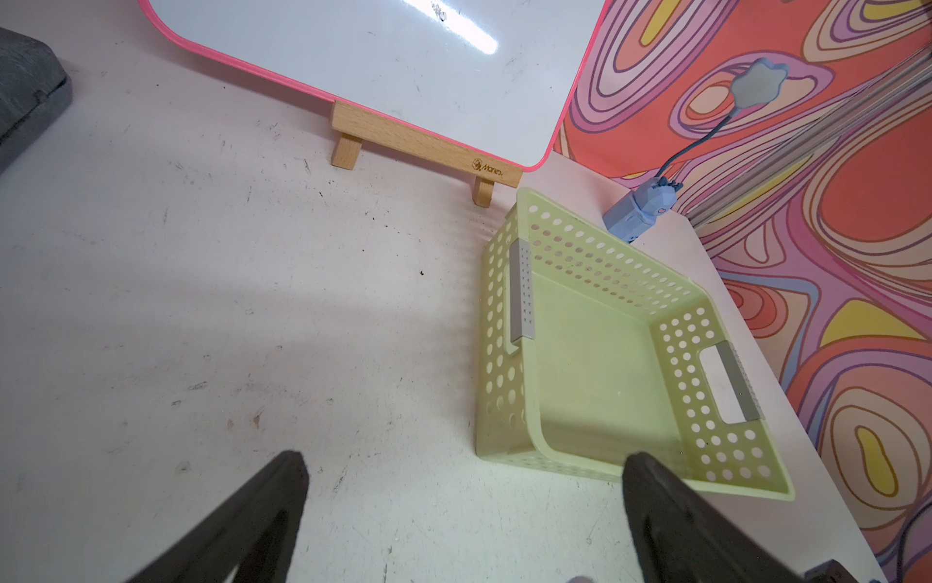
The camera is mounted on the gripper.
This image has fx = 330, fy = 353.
> How far is the pale yellow-green storage box at pixel x=605, y=262 in front of your fingers, counting only the direction they point in cm?
approximately 26.5 cm
> What is the lateral distance, with direction, from the gripper tips to the pale yellow-green storage box at pixel x=605, y=262 in cm?
right: 15.0 cm
